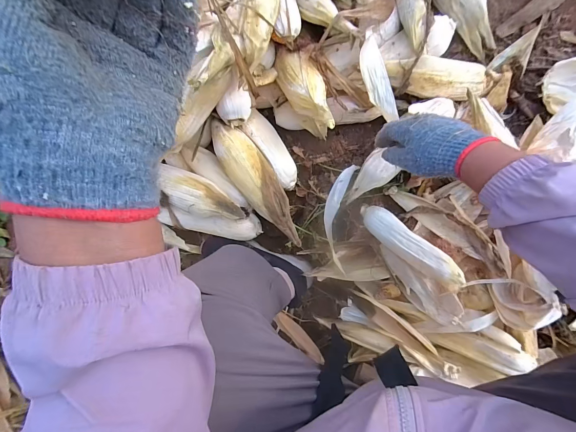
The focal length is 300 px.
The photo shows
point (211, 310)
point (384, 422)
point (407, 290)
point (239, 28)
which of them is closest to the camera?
point (384, 422)

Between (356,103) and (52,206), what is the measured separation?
542mm

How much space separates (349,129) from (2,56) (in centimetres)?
57.9

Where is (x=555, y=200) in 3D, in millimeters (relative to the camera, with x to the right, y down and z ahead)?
(228, -13, 256)

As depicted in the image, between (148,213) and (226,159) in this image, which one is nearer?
(148,213)

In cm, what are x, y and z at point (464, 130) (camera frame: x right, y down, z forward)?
(20.9, -10.1, 35.7)

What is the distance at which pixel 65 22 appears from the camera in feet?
0.508

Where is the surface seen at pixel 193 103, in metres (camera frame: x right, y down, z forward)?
(-0.155, -0.186, 0.496)

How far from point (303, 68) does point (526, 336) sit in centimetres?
66.2

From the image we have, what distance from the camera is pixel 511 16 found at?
57.8cm

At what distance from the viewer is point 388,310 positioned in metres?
0.627

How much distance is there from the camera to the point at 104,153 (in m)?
0.141

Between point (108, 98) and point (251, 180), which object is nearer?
point (108, 98)

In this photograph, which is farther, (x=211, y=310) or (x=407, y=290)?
(x=407, y=290)

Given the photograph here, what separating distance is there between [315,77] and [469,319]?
1.781 feet

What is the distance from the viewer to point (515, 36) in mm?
594

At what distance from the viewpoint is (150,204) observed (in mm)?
166

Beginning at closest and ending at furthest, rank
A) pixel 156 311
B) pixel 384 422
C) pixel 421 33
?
pixel 156 311 < pixel 384 422 < pixel 421 33

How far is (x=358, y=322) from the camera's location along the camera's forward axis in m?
0.648

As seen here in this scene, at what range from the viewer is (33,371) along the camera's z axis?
0.143m

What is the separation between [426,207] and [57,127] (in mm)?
596

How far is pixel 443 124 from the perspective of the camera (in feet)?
1.233

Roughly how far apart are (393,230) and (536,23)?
0.480 meters
